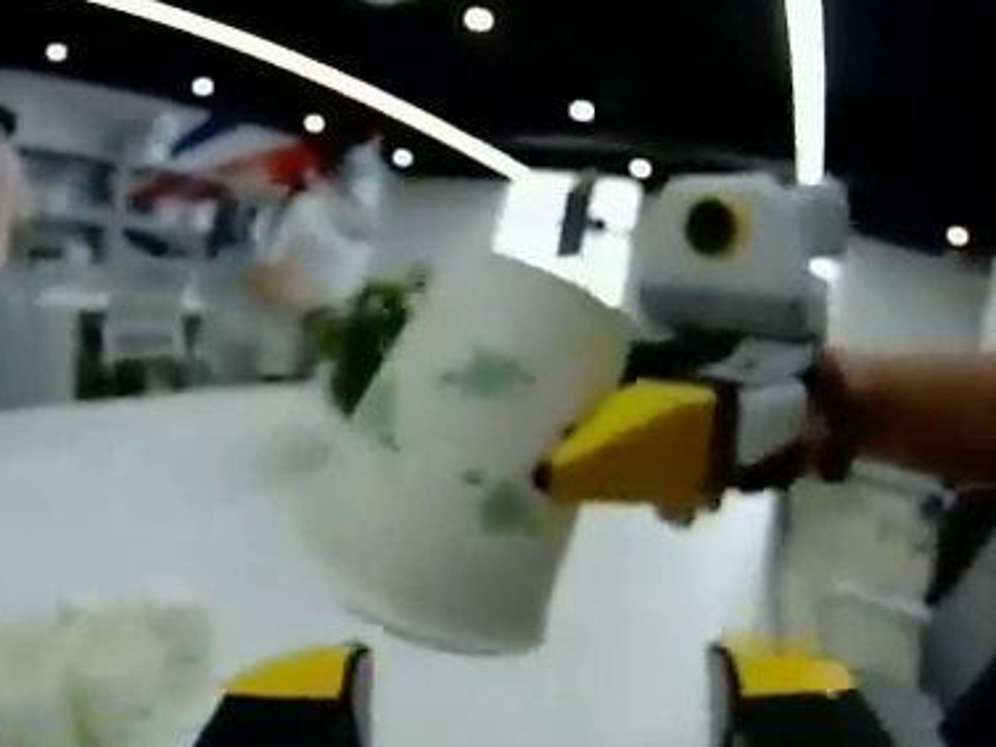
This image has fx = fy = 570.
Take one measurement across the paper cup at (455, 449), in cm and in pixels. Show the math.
Real span: about 8.7 cm
Edge pixels: (401, 635), (512, 261)
Apparent span = sqrt((512 - 401)^2 + (635 - 261)^2) = 390 px
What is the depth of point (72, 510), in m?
0.510
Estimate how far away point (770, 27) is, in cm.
250.0
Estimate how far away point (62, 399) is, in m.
2.036
